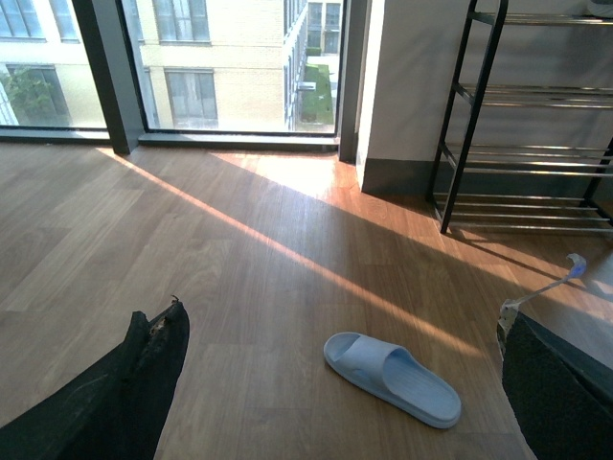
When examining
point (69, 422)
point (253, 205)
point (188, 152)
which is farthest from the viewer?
point (188, 152)

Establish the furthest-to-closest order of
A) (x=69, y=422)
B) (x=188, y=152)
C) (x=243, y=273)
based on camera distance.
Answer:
(x=188, y=152)
(x=243, y=273)
(x=69, y=422)

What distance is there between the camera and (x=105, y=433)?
64mm

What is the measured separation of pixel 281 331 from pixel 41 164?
124.4 cm

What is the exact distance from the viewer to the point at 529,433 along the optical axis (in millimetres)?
87

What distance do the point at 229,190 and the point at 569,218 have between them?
99.9 centimetres

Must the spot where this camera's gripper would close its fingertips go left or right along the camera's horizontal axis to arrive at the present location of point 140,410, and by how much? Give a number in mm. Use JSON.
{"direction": "left", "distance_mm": 42}

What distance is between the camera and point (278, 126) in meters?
1.555

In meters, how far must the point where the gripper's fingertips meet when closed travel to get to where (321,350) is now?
0.630

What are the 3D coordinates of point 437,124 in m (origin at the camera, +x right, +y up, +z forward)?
(0.372, 0.316, 1.080)

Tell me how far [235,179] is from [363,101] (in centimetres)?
48.9

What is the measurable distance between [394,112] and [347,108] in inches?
10.80

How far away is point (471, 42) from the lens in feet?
3.109

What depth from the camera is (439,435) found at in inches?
22.68

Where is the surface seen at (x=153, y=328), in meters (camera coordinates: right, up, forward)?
(-0.033, -0.020, 0.084)

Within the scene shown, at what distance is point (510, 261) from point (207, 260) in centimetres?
72.6

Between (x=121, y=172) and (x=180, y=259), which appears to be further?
(x=121, y=172)

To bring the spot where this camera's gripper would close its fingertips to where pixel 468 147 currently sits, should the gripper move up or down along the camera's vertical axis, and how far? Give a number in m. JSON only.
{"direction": "up", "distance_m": 0.231}

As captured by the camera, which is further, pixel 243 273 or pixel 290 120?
pixel 290 120

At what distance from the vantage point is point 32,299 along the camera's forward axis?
0.814 m

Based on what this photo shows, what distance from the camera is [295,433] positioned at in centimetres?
57.5

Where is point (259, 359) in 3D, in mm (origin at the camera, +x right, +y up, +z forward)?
(-84, -223, 684)

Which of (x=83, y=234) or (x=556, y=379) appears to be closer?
(x=556, y=379)

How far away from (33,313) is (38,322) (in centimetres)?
3.6

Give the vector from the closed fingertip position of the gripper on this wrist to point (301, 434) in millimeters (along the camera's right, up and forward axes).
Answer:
(-16, -279, 472)

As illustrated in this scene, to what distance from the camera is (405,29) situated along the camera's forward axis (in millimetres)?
948

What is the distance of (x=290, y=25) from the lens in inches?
53.38
